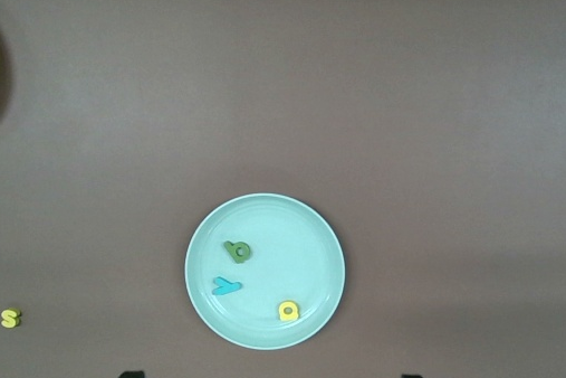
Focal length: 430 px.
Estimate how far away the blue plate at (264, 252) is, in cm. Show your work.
Physical size: about 19.8 cm
Edge pixels: (184, 271), (344, 271)
Size in pixels = 344 - 184 = 160 px
Distance = focal length * physical size / size in pixels = 430 * 19.8 / 160 = 53.2 cm
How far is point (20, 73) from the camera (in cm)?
53.3
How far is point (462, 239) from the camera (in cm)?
55.0
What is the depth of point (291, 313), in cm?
55.9
